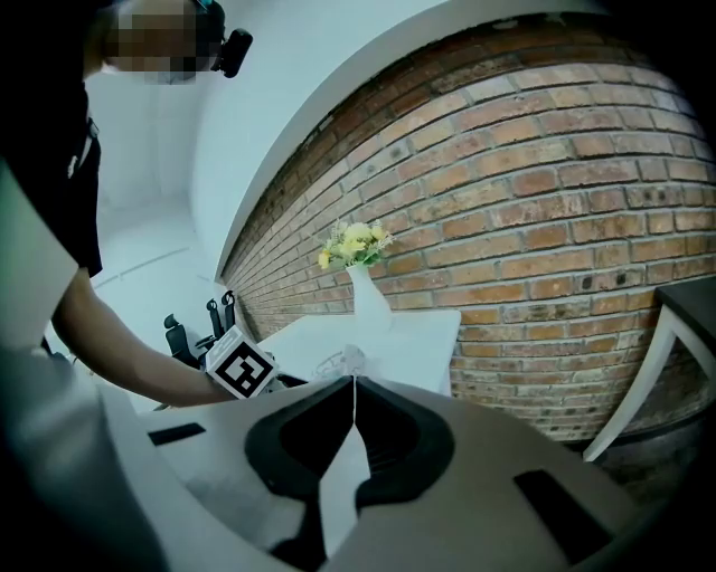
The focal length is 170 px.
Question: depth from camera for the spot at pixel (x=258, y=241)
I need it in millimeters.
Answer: 985

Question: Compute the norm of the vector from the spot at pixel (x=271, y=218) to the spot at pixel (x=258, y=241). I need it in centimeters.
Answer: 26.7

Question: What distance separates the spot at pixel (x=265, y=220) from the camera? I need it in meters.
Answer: 0.848

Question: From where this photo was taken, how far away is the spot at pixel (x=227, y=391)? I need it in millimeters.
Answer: 160

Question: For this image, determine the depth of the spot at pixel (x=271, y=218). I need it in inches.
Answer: 31.6

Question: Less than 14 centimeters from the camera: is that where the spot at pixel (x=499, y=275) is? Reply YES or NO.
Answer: NO

